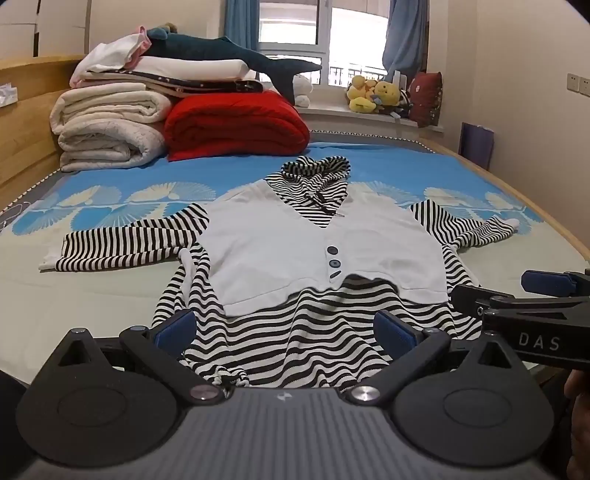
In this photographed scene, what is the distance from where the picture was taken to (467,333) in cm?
32.7

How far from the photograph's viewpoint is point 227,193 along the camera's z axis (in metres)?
0.712

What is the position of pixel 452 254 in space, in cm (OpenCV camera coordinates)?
(32.7, 1.5, 47.6)

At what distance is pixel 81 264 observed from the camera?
1.405 feet

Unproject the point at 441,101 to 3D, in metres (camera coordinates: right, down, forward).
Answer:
(0.996, -0.940, 1.395)

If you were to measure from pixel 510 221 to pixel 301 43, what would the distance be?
2225 millimetres

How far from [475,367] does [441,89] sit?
1880mm

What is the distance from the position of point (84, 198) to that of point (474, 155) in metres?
1.934

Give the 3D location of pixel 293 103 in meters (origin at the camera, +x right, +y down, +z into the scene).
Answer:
(0.028, -0.674, 1.174)

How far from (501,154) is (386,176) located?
3.335 ft

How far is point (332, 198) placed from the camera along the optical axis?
0.703m

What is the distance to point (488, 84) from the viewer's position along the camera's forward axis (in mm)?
1165

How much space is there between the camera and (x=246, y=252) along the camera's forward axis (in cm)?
49.9

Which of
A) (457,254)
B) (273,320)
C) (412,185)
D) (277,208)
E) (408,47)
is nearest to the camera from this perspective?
(273,320)

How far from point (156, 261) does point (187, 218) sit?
5.00 inches

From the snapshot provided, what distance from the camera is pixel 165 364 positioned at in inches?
2.73

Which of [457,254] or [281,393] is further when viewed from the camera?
[457,254]

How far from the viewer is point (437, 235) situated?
0.574 meters

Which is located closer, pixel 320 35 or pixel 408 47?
pixel 408 47

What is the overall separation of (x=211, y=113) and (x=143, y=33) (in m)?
0.606

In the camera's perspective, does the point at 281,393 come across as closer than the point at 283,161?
Yes

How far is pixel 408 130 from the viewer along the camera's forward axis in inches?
60.26

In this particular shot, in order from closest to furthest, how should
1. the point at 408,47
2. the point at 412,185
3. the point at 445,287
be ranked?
the point at 445,287
the point at 412,185
the point at 408,47
